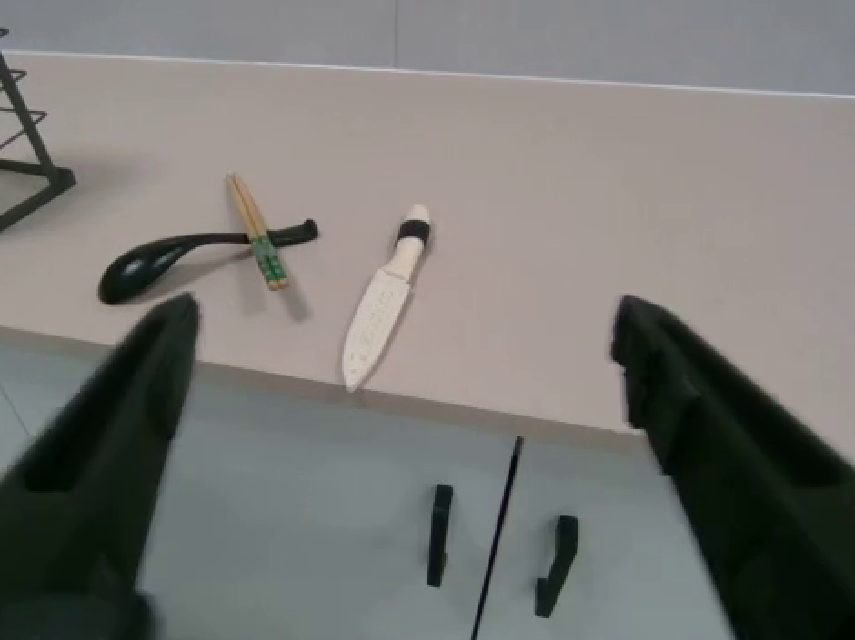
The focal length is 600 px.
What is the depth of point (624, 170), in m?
0.544
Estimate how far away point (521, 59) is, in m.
0.775
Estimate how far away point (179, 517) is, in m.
0.496
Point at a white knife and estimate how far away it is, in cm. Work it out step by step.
Pixel: (384, 313)
Edge pixels: (366, 288), (405, 308)
Size in the image = sqrt((405 - 366)**2 + (308 - 288)**2) = 44 px
True size ~ 3.0 cm
Depth = focal length * true size / size in the image = 600 * 3.0 / 44 = 40.9 cm
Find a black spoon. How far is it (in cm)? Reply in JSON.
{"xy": [159, 268], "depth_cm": 39.4}
